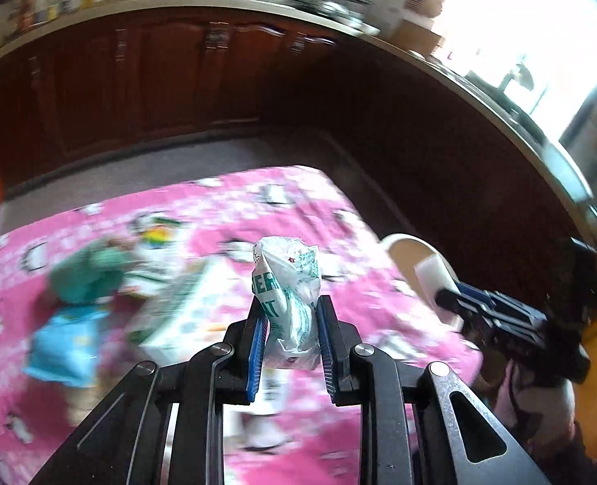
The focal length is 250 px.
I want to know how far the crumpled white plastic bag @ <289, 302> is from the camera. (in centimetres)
10.6
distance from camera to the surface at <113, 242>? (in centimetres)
19.0
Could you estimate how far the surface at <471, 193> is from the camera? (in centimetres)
92.9
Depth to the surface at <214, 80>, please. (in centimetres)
96.2
